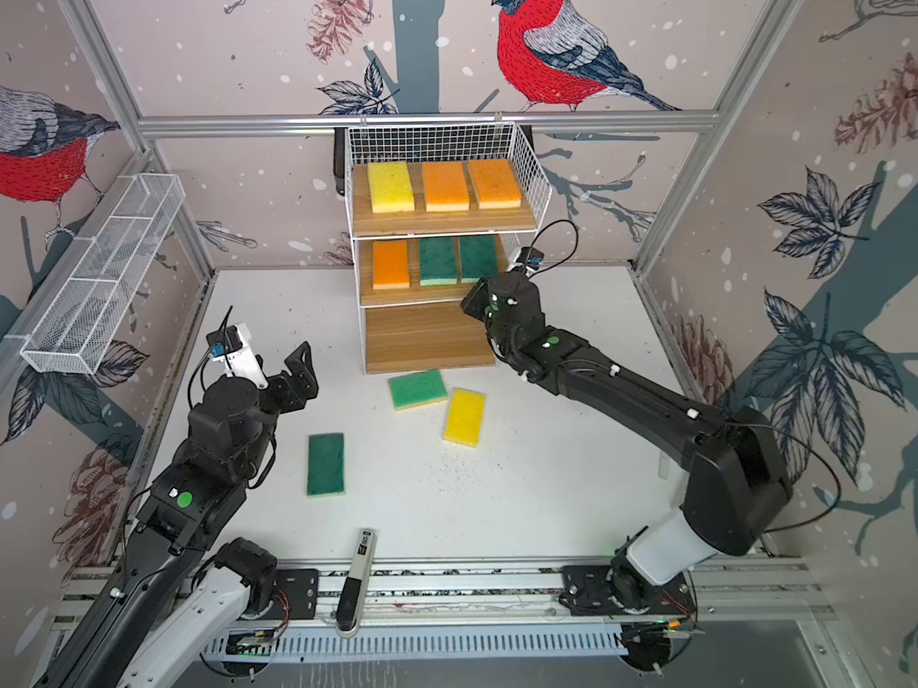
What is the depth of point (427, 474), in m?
0.879
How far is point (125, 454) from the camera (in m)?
0.921
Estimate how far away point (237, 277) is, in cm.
124.1
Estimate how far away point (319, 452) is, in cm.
88.9
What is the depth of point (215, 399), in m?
0.486
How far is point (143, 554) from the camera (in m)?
0.446
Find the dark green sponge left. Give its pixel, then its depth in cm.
(325, 453), 88.7 cm
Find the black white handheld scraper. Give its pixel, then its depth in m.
(366, 541), 0.767 m
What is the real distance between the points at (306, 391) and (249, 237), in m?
0.711
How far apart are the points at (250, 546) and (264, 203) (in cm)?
76.2
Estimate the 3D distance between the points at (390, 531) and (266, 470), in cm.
33.4
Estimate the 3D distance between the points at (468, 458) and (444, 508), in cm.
10.8
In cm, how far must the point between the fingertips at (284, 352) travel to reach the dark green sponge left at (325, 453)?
29.3
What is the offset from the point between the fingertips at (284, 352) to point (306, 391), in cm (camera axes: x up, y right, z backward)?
-4.6, 4.7, 6.8
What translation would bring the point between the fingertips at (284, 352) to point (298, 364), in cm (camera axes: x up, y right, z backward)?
-0.8, 4.1, 8.7
